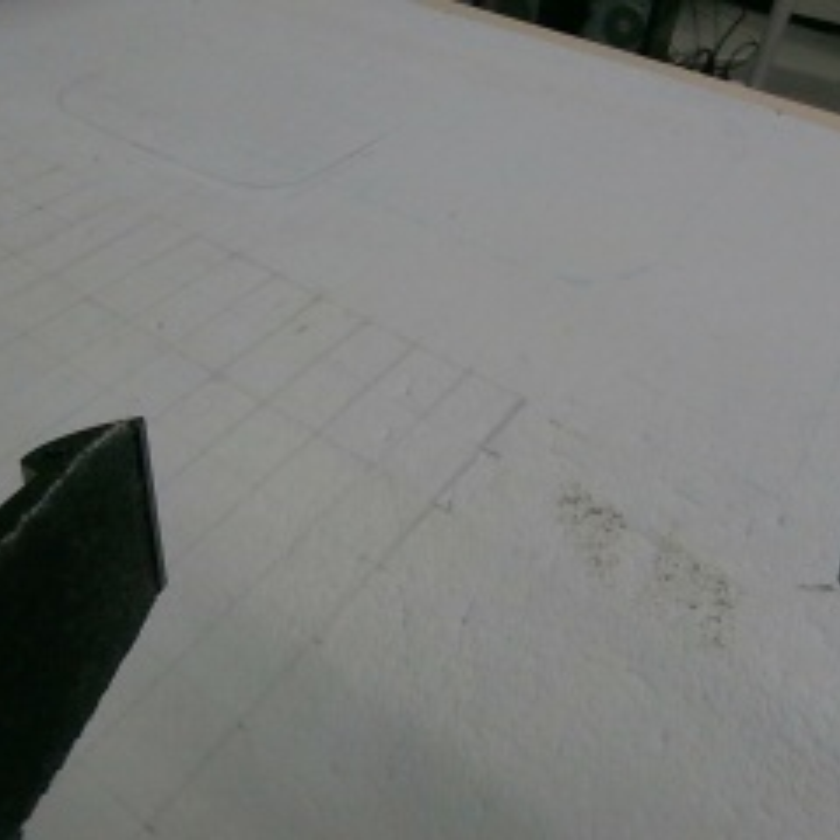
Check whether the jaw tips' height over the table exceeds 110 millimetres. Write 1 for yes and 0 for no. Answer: 0.
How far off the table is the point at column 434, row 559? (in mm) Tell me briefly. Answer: Relative to the table, the height of the point at column 434, row 559 is 0 millimetres.
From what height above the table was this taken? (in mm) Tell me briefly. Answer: The lens's height over the table is 157 millimetres.
